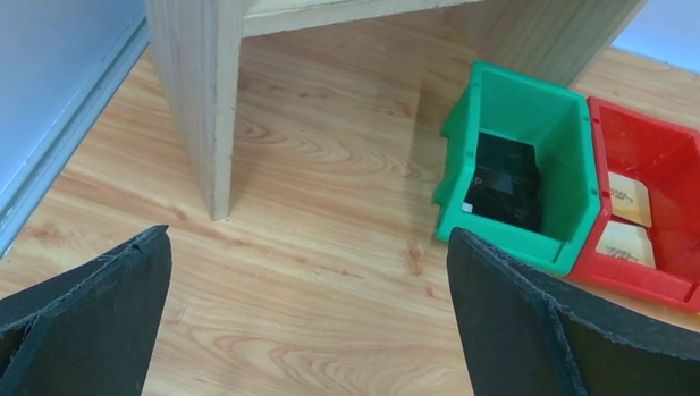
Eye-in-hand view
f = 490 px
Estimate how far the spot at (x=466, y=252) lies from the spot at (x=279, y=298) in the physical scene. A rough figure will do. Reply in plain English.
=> Measured point to point, the spot at (x=279, y=298) and the spot at (x=466, y=252) are 0.28 m apart.
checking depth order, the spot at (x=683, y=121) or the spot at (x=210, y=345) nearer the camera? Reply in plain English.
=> Depth-wise, of the spot at (x=683, y=121) and the spot at (x=210, y=345), the nearer is the spot at (x=210, y=345).
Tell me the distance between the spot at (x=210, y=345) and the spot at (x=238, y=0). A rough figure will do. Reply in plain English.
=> The vector from the spot at (x=210, y=345) to the spot at (x=238, y=0) has a length of 0.25 m.
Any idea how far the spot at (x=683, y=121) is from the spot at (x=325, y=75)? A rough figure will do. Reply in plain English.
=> distance from the spot at (x=683, y=121) to the spot at (x=325, y=75) is roughly 0.46 m
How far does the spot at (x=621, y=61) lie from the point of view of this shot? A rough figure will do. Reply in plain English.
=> Looking through the camera, the spot at (x=621, y=61) is about 0.69 m away.
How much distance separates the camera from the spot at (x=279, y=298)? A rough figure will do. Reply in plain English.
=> The spot at (x=279, y=298) is at a depth of 0.40 m.
